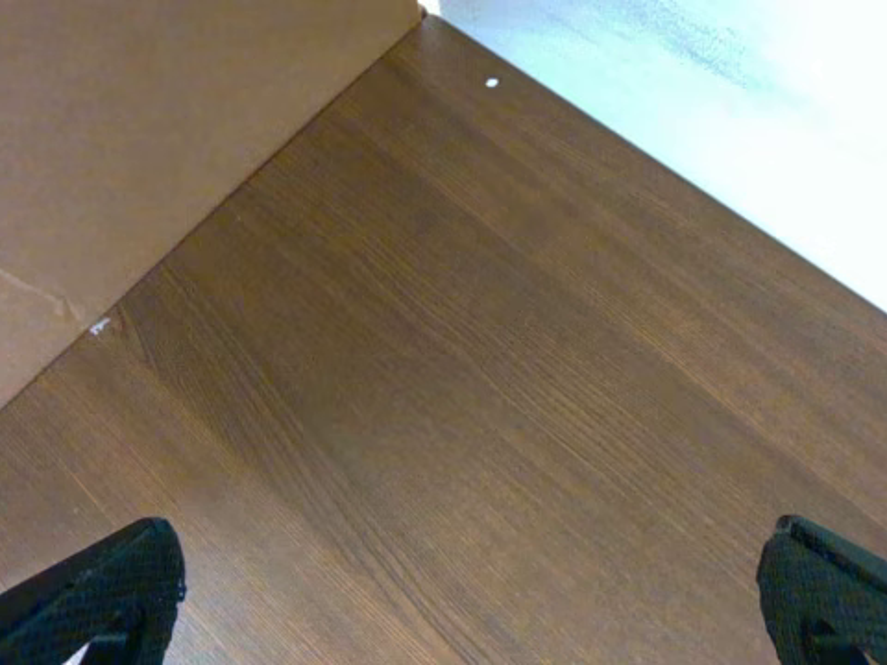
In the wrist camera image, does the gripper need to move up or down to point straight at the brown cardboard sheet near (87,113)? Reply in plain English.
Camera frame says up.
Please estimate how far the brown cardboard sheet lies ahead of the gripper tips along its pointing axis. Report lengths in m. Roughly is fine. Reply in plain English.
Around 0.34 m forward.
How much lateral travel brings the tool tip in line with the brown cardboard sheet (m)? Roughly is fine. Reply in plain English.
0.26 m to the left, roughly.
